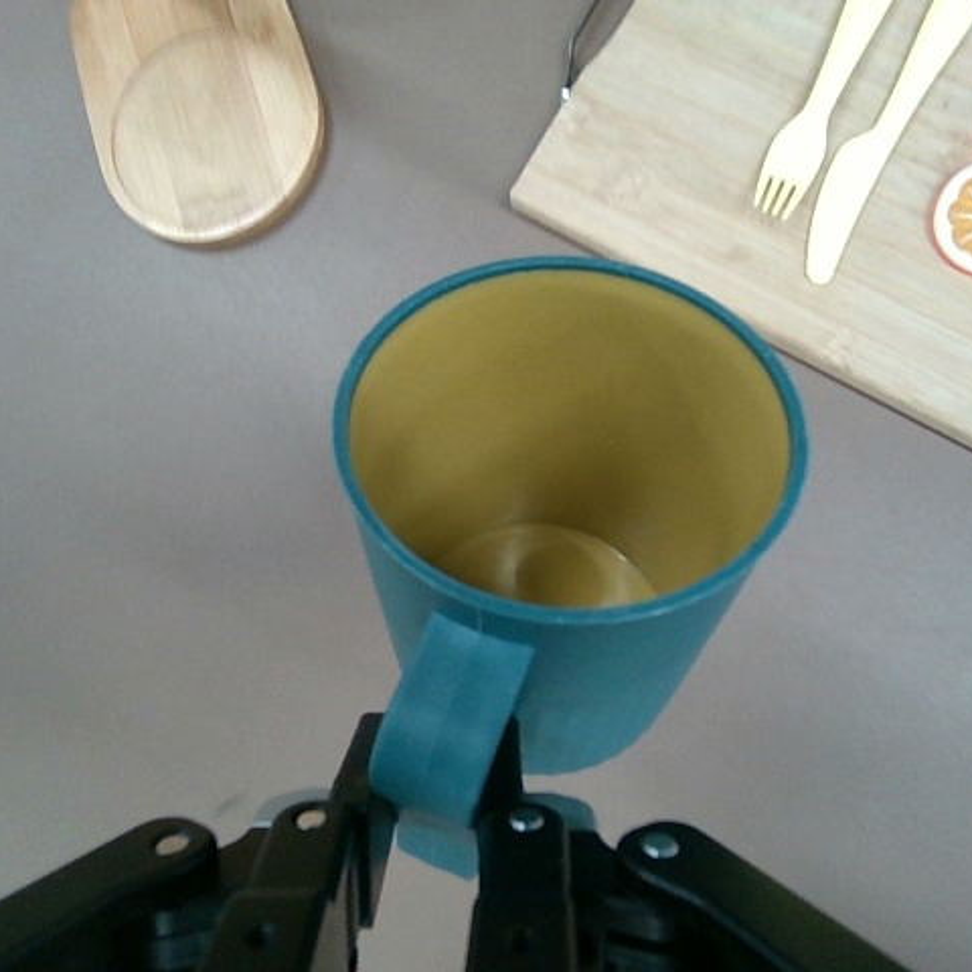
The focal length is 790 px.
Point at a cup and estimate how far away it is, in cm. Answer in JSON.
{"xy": [572, 446], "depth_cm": 19.3}
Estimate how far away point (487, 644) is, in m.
0.129
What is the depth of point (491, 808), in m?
0.126
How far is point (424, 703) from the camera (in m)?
0.124
